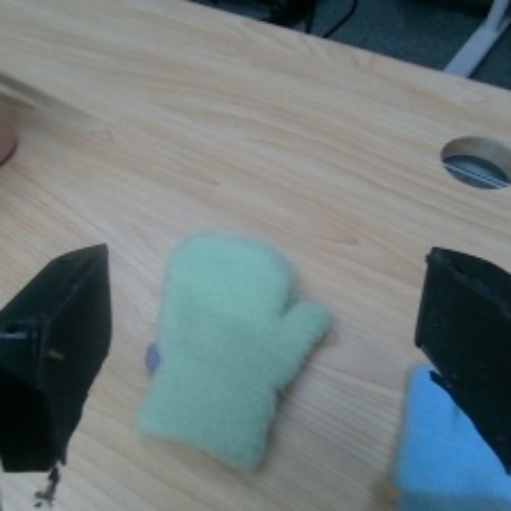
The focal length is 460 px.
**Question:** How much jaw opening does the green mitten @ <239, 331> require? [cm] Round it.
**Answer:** 7 centimetres

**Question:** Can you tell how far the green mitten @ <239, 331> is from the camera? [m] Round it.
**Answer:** 0.22 metres

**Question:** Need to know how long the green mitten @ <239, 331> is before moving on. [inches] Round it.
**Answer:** 4 inches

